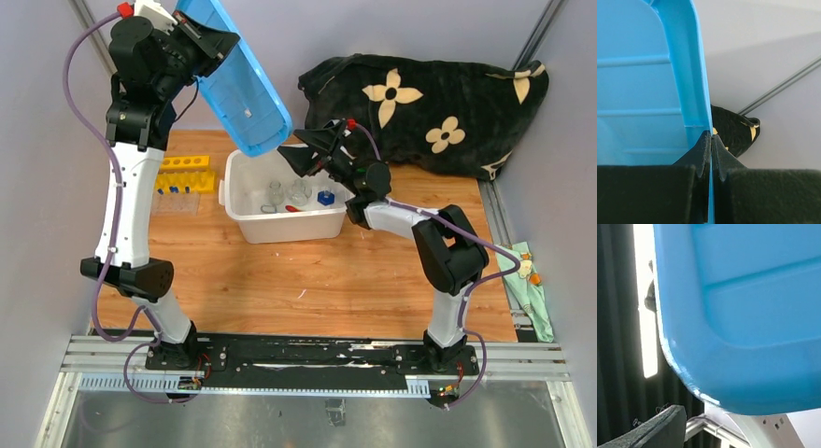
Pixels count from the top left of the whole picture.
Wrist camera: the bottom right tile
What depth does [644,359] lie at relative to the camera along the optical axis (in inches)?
107.44

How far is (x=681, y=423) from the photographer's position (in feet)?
0.467

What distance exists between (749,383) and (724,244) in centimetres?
6.7

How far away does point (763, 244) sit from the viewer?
0.497 feet

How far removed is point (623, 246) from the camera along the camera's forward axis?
2.408m

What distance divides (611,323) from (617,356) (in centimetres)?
25.8

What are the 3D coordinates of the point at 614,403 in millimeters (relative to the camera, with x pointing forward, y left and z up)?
(2708, 698, -515)

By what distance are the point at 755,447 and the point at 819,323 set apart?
34.6cm

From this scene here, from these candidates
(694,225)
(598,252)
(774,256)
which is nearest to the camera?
(774,256)

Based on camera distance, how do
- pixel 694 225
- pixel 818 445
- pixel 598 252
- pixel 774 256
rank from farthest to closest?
pixel 598 252, pixel 818 445, pixel 694 225, pixel 774 256

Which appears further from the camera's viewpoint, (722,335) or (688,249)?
(688,249)

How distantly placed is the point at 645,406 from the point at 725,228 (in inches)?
111.65

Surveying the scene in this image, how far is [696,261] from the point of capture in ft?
0.511

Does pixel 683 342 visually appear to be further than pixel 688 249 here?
No

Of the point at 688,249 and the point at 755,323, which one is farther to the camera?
the point at 688,249

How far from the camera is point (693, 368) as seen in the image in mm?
133

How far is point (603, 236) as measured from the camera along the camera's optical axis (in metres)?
2.247

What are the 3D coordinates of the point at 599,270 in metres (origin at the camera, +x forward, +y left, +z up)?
(2.340, 0.666, 0.398)

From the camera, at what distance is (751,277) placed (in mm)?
146

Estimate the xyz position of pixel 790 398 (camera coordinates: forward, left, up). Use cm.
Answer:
(11.9, -2.9, -2.2)

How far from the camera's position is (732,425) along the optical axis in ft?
3.323

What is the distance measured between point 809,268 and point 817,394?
53 mm

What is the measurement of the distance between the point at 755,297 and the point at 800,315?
2.0cm
